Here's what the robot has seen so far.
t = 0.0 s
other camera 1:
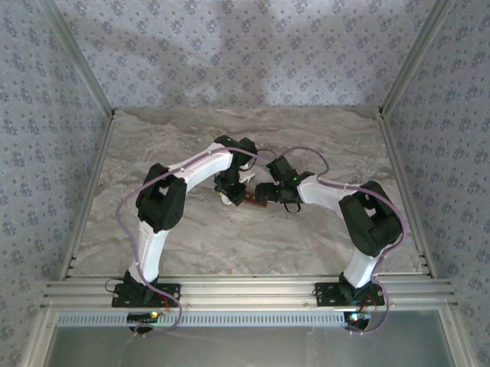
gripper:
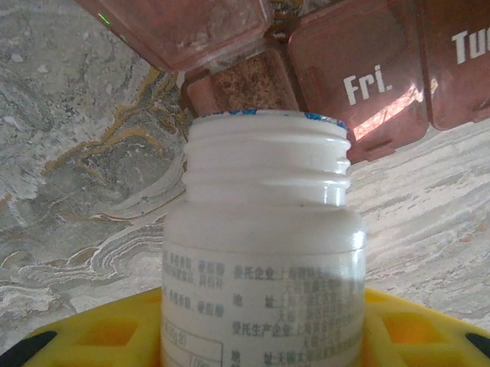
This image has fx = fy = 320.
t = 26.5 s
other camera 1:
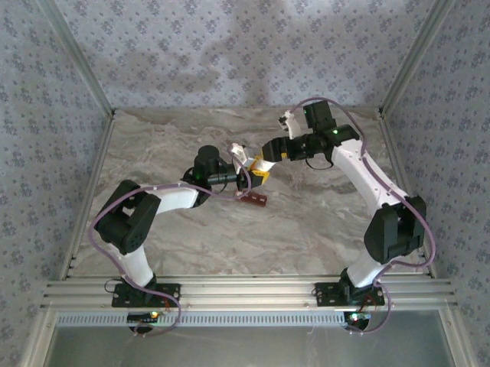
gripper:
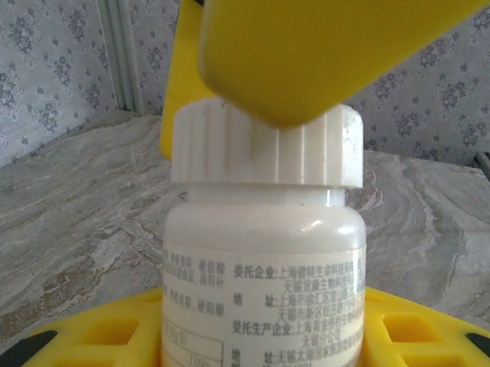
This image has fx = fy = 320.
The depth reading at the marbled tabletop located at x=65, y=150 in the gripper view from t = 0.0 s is 0.108 m.
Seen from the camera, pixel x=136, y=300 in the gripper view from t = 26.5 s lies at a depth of 0.076 m.
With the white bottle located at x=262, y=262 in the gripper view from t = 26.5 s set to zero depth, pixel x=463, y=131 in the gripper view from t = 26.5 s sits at 0.519 m.
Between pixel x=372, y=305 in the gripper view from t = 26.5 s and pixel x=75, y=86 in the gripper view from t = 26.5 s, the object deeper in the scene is pixel x=75, y=86 in the gripper view from t = 26.5 s.
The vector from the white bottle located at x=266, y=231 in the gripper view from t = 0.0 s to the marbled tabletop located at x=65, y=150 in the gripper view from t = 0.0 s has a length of 0.085 m.
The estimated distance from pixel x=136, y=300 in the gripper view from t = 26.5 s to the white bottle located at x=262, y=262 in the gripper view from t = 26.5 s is 0.042 m.
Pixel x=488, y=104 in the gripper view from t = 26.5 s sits 0.533 m from the camera.
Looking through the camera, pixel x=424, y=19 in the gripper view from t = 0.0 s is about 0.067 m away.
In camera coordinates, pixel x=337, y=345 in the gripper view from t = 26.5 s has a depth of 0.052 m.
